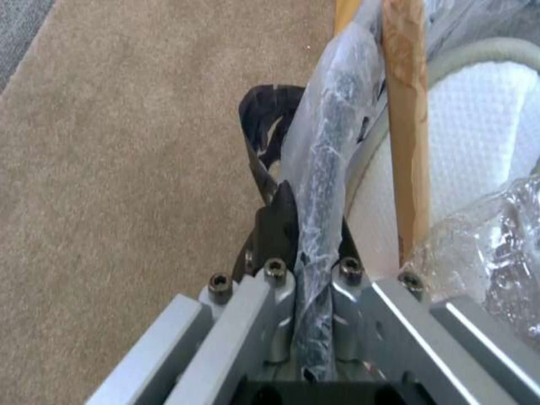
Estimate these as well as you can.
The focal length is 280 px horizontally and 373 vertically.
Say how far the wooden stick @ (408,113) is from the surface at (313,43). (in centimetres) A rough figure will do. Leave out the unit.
57

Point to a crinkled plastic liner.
(321,185)

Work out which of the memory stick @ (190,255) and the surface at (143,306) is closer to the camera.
No memory stick in this image.

